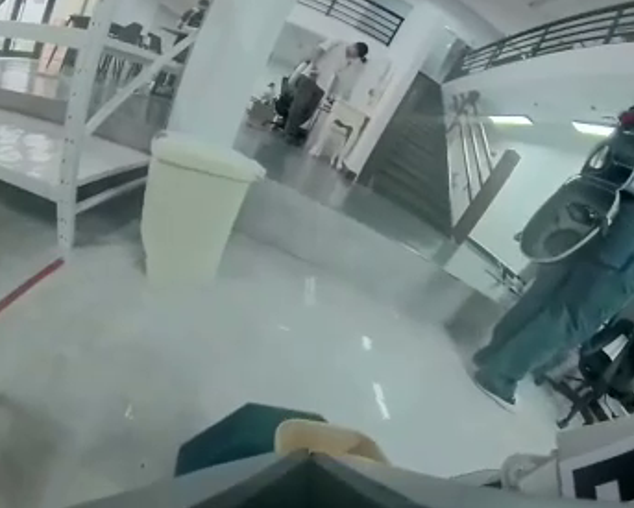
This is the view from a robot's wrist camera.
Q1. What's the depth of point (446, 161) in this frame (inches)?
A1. ~162.6 inches

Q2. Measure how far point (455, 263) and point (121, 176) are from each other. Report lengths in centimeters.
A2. ~198.5 centimeters

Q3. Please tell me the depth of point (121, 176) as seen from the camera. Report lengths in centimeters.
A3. ~100.3 centimeters

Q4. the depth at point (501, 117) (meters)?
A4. ~4.360 meters

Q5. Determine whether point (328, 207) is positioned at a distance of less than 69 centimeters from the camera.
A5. no

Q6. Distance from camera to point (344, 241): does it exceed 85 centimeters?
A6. yes

